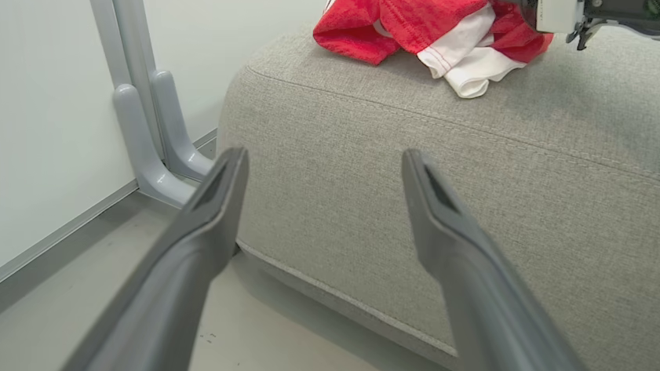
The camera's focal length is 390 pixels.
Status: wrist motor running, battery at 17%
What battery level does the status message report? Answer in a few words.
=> 17%
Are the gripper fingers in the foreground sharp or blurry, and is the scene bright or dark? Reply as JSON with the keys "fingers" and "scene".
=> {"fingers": "blurry", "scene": "bright"}
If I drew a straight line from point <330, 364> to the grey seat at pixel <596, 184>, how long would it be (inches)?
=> The distance is about 13.5 in.
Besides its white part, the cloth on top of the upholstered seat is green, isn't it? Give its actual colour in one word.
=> Red
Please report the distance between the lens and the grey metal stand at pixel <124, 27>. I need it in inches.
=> It's 19.4 in away.
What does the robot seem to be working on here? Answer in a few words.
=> Probably picking up or folding cloth
